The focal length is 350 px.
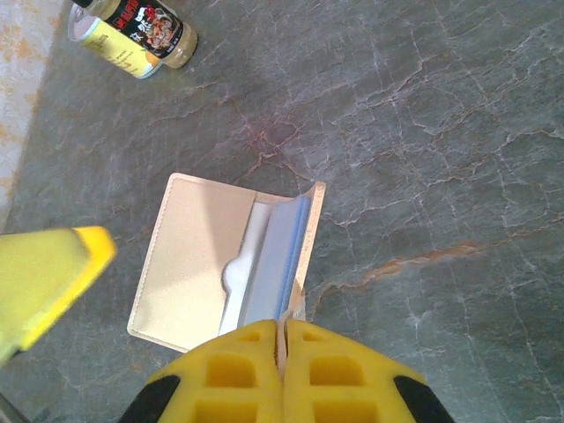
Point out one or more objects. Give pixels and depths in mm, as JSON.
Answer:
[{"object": "card holder", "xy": [189, 256], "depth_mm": 208}]

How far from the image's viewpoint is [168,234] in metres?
0.215

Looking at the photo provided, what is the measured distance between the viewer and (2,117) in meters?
0.533

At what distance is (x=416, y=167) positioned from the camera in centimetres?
16.4

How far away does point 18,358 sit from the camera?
361mm

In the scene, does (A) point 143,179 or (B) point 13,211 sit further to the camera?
(B) point 13,211

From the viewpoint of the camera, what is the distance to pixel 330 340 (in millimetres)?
78

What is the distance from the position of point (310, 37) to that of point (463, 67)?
101 millimetres

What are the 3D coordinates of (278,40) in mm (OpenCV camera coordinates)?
(-5, -116, 238)

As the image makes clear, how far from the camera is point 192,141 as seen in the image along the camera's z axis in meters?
0.268

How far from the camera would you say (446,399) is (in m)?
0.137

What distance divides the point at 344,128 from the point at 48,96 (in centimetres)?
48.5

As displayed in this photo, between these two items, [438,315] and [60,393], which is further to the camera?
[60,393]

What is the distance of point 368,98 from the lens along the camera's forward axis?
18.7cm

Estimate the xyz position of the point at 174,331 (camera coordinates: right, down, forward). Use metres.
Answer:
(-0.063, 0.070, 0.194)

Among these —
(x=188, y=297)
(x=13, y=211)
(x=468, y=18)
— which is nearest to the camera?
(x=468, y=18)

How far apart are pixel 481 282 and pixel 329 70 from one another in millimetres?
142
